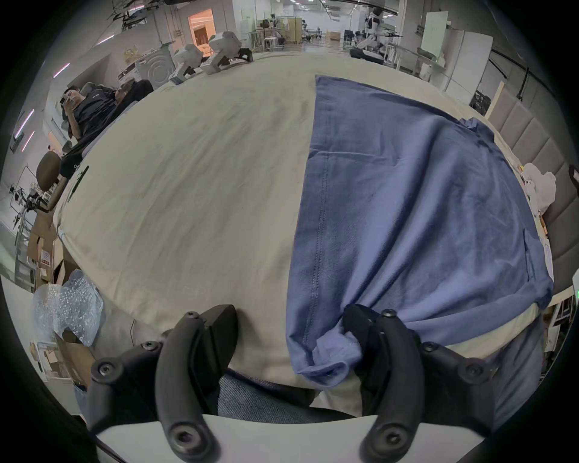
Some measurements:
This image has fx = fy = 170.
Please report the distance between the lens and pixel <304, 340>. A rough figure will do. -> About 118 mm
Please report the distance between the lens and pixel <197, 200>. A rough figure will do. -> About 143 mm
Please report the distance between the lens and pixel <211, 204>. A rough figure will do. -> About 141 mm
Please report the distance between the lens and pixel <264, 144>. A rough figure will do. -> About 170 mm
